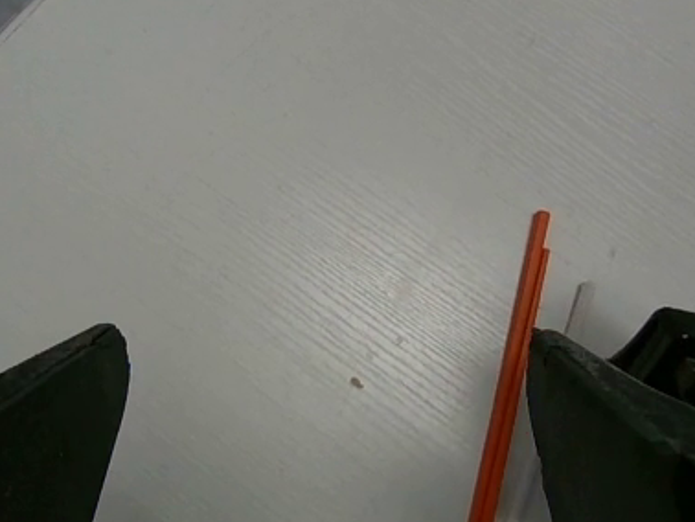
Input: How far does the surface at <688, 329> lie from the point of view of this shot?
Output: 24.1 cm.
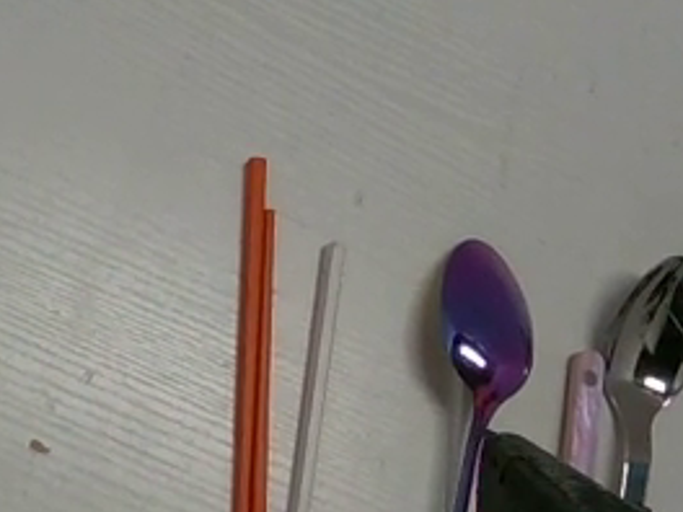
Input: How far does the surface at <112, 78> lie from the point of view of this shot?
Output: 37.4 cm.
